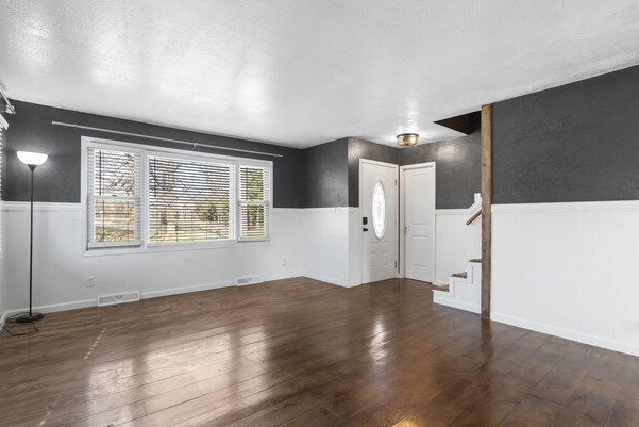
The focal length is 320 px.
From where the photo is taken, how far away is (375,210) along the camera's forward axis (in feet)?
19.5

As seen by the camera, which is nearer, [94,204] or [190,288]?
[94,204]

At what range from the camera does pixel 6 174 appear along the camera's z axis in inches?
146

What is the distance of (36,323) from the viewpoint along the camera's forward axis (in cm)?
358

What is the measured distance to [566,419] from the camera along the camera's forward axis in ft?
6.35

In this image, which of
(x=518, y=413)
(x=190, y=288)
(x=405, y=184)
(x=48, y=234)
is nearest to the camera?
(x=518, y=413)

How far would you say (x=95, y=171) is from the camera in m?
4.32

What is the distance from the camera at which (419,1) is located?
2.05 meters

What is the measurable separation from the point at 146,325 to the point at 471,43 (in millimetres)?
4140

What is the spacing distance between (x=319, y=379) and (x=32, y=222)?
3.75 m

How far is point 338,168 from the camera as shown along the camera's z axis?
5623 millimetres

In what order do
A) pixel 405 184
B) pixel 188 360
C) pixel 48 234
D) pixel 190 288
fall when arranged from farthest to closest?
pixel 405 184, pixel 190 288, pixel 48 234, pixel 188 360

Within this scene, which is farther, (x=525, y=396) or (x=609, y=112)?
(x=609, y=112)

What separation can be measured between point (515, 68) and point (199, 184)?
4413mm

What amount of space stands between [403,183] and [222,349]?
179 inches

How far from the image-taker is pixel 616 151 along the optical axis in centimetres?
298

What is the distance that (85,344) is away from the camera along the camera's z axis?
118 inches

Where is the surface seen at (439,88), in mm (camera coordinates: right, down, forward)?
(1272, -1316, 3442)

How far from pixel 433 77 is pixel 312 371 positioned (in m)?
2.87

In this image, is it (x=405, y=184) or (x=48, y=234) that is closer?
(x=48, y=234)

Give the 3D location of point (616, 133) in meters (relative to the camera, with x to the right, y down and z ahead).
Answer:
(2.72, -0.73, 2.98)

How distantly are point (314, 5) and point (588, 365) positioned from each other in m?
3.44

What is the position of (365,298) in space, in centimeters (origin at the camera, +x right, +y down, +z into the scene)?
(66, 124, 469)
